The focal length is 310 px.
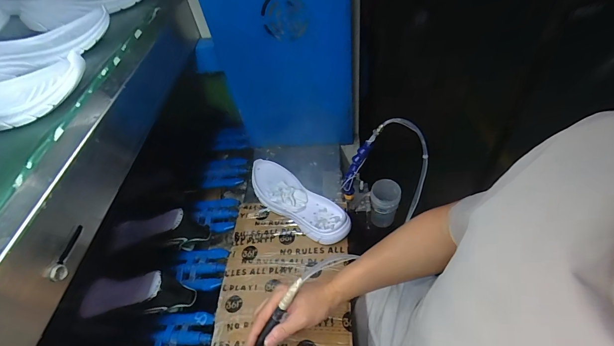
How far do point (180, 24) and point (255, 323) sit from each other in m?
0.642

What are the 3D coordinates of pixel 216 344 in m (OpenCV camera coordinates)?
(-0.162, 0.308, 0.564)

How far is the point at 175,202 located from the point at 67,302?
0.295 meters

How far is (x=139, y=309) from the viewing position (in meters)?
0.591

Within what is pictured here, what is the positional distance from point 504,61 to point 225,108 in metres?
0.824

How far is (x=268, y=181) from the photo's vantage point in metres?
0.802

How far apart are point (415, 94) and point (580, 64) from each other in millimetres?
654

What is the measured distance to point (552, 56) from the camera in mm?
996

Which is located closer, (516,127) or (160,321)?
(160,321)

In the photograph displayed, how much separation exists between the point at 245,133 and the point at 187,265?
1.418 ft

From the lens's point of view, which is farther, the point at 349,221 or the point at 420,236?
the point at 349,221

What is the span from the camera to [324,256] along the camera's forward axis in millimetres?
656

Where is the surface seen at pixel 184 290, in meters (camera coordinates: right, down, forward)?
(-0.246, 0.237, 0.631)

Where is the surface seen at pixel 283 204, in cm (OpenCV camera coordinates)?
(-5.3, 7.1, 71.6)

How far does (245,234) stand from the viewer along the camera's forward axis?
0.716m

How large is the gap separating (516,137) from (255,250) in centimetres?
113.8

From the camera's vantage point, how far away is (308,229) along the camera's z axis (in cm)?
66.4

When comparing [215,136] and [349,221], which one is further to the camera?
[215,136]

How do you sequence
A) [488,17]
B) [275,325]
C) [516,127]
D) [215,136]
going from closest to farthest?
[275,325] < [488,17] < [215,136] < [516,127]

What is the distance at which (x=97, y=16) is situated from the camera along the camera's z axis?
548 millimetres

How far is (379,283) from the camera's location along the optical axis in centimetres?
49.2

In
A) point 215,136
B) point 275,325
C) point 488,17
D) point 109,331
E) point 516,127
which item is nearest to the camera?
point 275,325

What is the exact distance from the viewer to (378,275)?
48.5 cm
